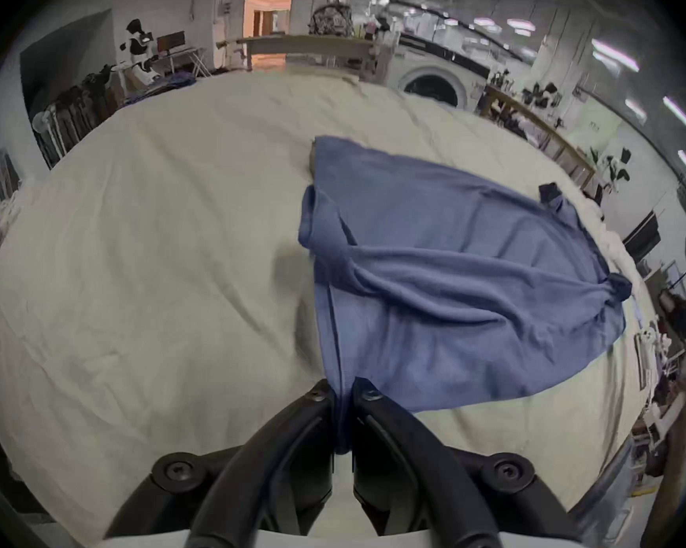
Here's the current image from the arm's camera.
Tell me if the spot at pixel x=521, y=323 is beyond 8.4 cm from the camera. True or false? true
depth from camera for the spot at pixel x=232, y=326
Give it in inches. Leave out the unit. 5.5
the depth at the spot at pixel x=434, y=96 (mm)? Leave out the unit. 1018
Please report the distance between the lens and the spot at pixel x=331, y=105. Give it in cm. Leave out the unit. 37.8
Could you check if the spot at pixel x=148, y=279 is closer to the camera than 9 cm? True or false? false
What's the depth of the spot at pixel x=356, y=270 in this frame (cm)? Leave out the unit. 17.0
